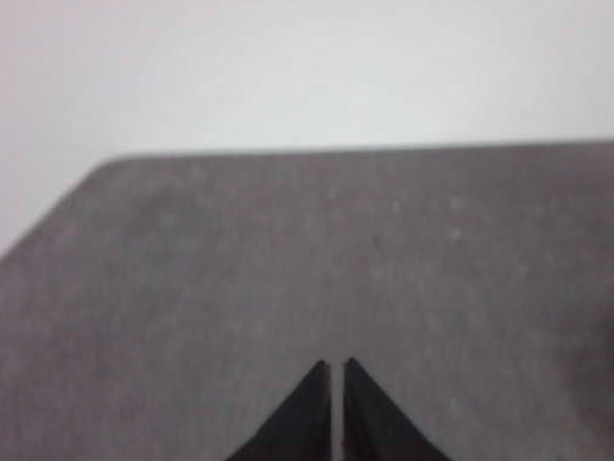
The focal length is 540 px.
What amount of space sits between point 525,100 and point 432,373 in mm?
475

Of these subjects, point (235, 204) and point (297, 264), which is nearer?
point (297, 264)

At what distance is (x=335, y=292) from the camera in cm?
42.4

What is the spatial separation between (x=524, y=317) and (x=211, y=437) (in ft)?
0.76

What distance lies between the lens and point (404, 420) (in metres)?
0.09

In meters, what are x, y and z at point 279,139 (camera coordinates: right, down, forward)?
(-0.035, -0.119, 0.714)

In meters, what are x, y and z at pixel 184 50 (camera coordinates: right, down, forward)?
(-0.146, -0.216, 0.667)

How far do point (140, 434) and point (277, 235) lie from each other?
241 mm

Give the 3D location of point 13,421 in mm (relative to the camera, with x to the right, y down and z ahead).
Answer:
(-171, 111, 323)

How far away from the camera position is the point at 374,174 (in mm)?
645

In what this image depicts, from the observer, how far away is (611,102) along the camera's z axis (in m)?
0.68

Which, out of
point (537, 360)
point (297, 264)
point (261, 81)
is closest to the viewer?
point (537, 360)

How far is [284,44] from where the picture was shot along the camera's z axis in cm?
66.0

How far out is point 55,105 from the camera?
70.2 cm

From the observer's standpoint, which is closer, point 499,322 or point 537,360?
point 537,360

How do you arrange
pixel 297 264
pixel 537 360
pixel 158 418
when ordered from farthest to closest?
pixel 297 264
pixel 537 360
pixel 158 418

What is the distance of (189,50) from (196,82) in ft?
0.12

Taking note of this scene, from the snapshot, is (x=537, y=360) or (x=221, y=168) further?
(x=221, y=168)

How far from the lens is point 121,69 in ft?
2.23

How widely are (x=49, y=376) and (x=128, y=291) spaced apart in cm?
9.8

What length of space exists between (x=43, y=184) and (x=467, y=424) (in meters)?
0.65

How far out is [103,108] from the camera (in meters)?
0.70

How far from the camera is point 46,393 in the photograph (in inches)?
13.46
